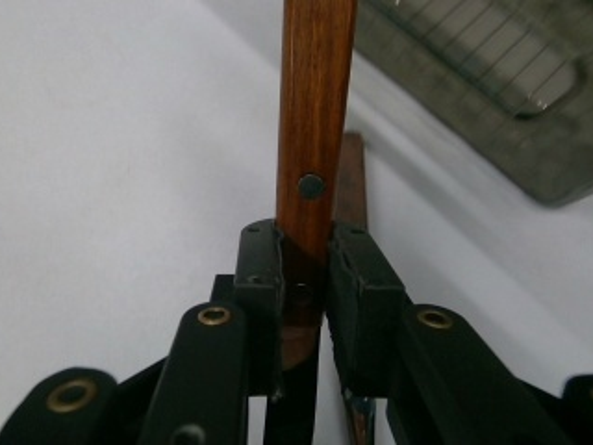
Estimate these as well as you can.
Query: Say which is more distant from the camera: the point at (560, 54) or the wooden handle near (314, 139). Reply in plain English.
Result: For the point at (560, 54) versus the wooden handle near (314, 139), the deeper object is the point at (560, 54).
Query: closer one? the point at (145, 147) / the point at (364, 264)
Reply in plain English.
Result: The point at (145, 147) and the point at (364, 264) differ in depth, and the closer of them is the point at (364, 264).
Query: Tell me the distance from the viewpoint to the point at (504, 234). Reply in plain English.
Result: The range from the camera to the point at (504, 234) is 167 millimetres.
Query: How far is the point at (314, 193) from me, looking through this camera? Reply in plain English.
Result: The camera is separated from the point at (314, 193) by 87 millimetres.
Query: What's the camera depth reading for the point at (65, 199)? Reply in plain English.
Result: The estimated depth of the point at (65, 199) from the camera is 166 millimetres.
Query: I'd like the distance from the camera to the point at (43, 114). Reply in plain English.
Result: The depth at the point at (43, 114) is 176 millimetres.
